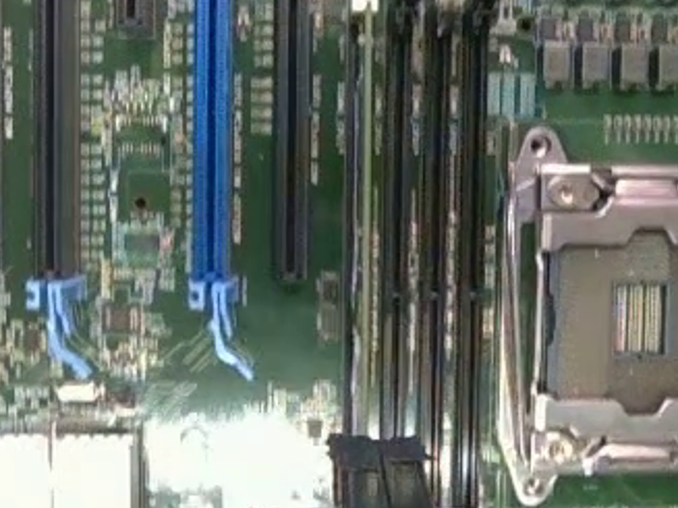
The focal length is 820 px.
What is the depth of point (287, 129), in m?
0.211
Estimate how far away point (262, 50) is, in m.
0.219
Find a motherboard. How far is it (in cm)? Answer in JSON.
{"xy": [463, 108], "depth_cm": 21.9}
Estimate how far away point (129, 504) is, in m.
0.214
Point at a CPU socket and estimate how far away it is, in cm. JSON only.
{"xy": [643, 357], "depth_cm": 22.4}
